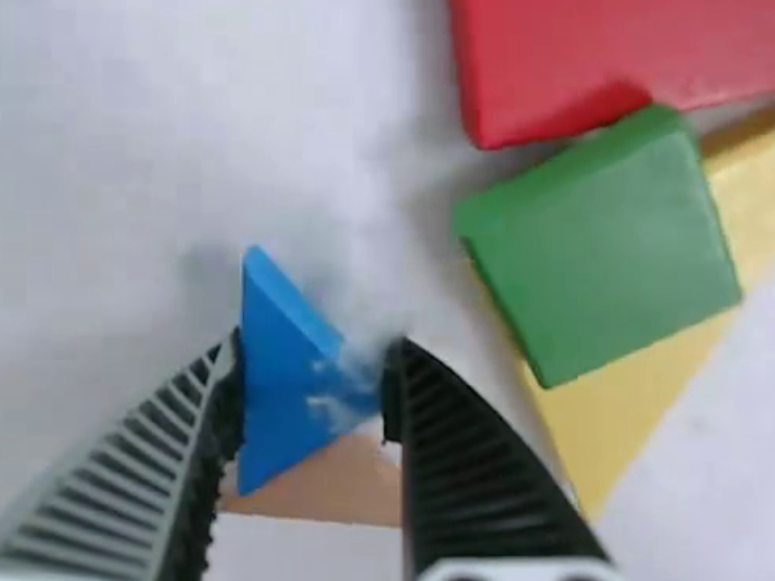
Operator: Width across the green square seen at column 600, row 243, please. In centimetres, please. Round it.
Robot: 4 centimetres
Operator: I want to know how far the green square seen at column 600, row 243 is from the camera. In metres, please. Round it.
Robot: 0.11 metres
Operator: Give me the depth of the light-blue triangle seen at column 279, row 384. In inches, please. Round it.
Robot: 5 inches
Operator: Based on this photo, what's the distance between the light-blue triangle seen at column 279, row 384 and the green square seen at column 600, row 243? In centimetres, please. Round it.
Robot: 5 centimetres
